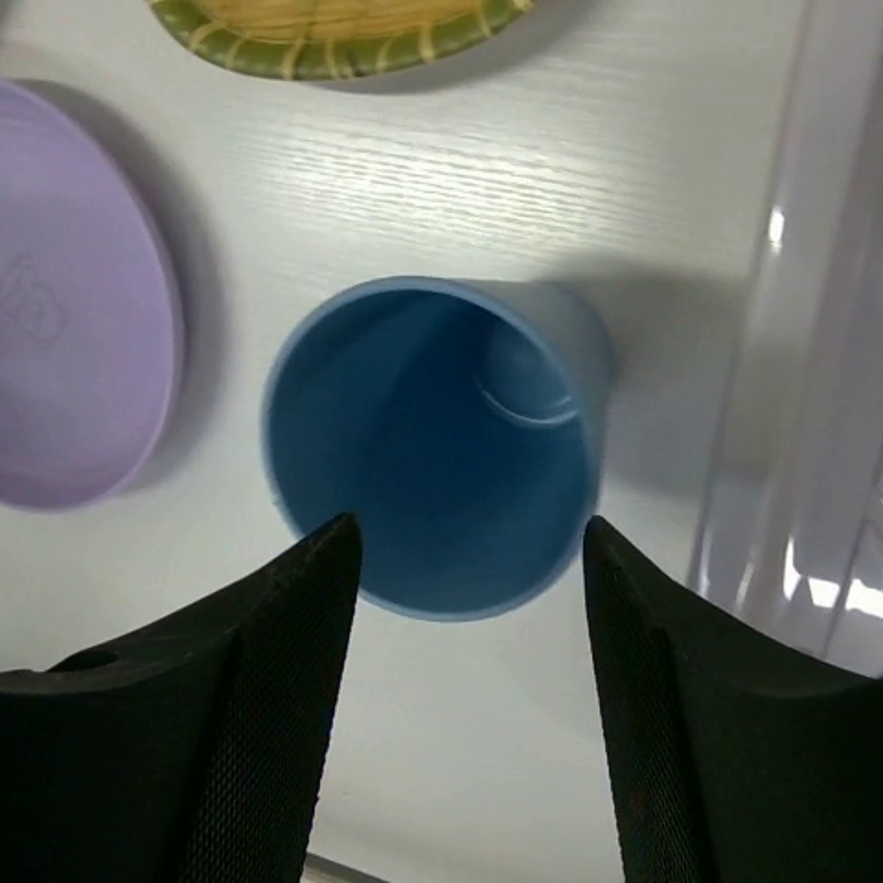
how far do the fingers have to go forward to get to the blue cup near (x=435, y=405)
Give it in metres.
0.094 m
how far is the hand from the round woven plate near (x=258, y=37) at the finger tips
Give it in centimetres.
20.6 cm
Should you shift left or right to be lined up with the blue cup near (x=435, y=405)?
left
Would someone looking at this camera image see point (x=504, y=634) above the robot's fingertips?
no
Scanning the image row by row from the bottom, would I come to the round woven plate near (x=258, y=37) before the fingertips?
no
